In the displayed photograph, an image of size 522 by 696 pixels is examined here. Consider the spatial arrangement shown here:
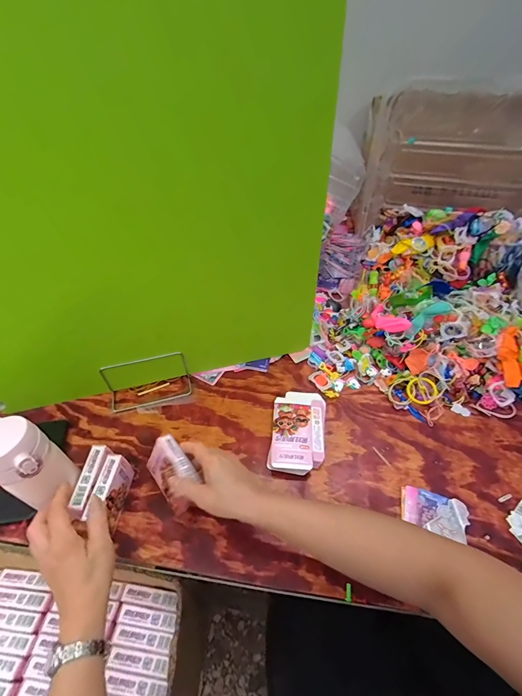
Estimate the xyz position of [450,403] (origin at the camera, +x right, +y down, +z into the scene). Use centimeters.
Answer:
(34.9, 10.3, 59.8)

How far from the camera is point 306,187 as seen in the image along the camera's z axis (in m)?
0.479

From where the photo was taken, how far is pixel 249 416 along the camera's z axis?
591mm

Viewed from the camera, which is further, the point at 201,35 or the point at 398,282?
the point at 398,282

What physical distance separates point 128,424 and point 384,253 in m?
0.633

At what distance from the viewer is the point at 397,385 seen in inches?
24.79

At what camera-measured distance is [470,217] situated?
2.152ft

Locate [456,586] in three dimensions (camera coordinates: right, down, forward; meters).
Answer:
(0.175, 0.213, 0.290)

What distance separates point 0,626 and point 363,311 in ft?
2.560

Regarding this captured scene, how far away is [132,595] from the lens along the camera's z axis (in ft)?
1.483

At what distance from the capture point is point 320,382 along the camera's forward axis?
634 mm

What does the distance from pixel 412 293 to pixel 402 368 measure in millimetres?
153

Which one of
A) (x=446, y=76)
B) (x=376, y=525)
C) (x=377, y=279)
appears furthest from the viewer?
(x=377, y=279)

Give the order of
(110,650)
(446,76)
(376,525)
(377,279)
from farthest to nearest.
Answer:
1. (377,279)
2. (446,76)
3. (110,650)
4. (376,525)

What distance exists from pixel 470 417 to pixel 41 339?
782 mm

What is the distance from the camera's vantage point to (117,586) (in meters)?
0.461

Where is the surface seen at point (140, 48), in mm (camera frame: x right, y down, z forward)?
(-177, -441, 477)

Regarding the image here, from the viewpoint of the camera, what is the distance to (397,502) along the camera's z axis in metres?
0.482

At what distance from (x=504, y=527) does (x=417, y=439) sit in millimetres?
157

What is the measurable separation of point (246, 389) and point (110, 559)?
343 mm

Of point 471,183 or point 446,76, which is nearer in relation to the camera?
point 446,76

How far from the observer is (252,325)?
67.1 centimetres
